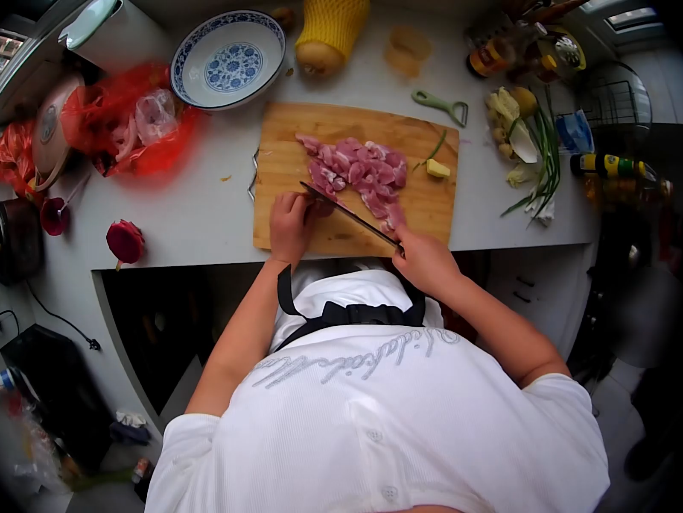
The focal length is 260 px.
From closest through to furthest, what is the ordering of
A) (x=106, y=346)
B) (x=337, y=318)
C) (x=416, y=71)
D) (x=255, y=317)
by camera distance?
1. (x=337, y=318)
2. (x=255, y=317)
3. (x=416, y=71)
4. (x=106, y=346)

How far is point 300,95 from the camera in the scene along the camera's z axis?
44.7cm

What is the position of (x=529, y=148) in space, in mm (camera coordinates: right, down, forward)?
(416, -234, 431)

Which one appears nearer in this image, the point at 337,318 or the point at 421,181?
the point at 337,318

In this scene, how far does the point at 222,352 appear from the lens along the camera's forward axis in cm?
32.2

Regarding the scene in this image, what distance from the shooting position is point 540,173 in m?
0.47

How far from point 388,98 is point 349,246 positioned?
1.032 ft

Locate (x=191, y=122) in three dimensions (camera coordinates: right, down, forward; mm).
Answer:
(-295, -265, 407)

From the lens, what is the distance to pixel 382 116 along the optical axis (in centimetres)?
43.8

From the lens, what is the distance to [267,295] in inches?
16.09

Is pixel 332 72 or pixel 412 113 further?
pixel 412 113

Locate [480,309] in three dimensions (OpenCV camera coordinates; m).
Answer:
(0.185, 0.070, 0.309)

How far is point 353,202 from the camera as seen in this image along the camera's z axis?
46.6 centimetres

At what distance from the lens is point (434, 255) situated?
348 millimetres

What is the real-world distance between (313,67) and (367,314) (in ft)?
1.36

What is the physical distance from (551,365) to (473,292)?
17.1 centimetres

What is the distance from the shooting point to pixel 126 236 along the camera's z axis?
1.286 ft

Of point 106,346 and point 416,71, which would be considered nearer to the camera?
point 416,71

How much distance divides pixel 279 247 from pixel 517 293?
117.4cm

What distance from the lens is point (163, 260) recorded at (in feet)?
1.59

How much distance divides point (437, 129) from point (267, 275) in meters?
0.43

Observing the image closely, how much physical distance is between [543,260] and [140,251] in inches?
53.53

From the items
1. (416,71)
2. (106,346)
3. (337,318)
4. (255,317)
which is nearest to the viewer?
(337,318)
